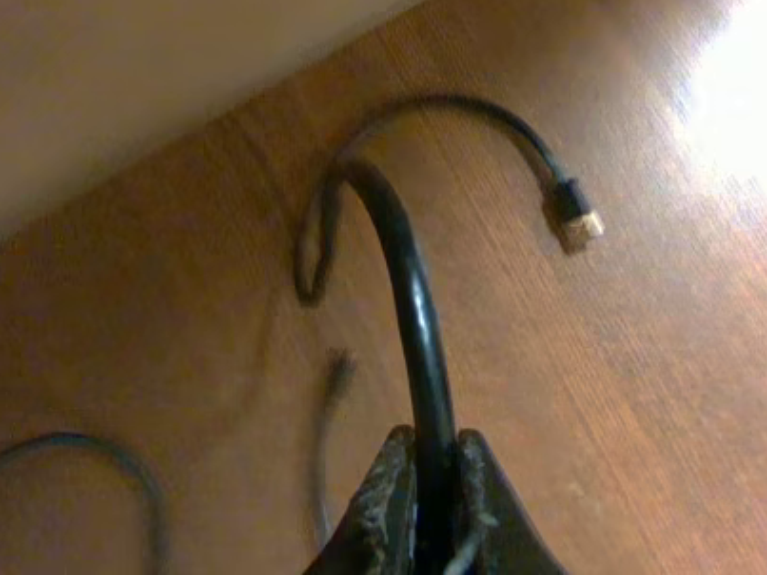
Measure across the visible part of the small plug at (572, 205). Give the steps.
Physical span ≈ 3.4 cm
Endpoints: (564, 182), (586, 243)
Span in pixels = sqrt((586 - 564)^2 + (243 - 182)^2) = 65 px
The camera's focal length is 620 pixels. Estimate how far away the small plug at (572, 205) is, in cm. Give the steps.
Depth = focal length * physical span / span in pixels = 620 * 3.4 / 65 = 32.4 cm
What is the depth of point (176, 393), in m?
0.35
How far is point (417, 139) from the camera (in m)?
0.35
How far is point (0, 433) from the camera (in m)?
0.36
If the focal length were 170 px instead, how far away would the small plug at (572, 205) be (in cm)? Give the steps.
Depth = focal length * physical span / span in pixels = 170 * 3.4 / 65 = 8.9 cm
